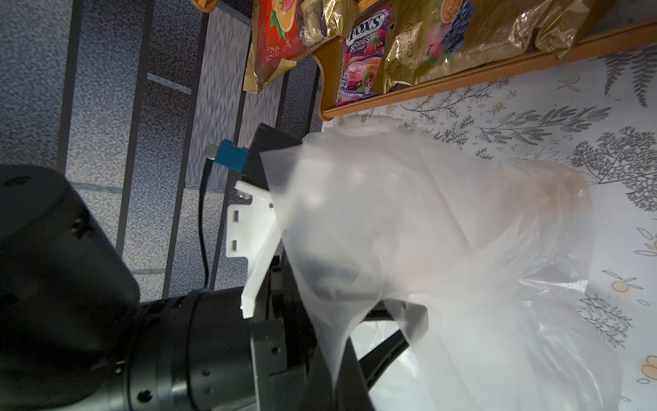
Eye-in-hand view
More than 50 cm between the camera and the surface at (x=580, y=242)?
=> No.
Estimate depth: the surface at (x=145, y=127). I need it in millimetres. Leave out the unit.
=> 428
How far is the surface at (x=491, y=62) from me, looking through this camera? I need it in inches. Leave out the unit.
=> 10.3
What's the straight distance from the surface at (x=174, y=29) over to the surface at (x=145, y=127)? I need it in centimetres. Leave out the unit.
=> 17.8
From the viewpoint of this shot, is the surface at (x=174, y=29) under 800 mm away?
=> Yes.
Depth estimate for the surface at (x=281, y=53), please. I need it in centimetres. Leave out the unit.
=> 33.4
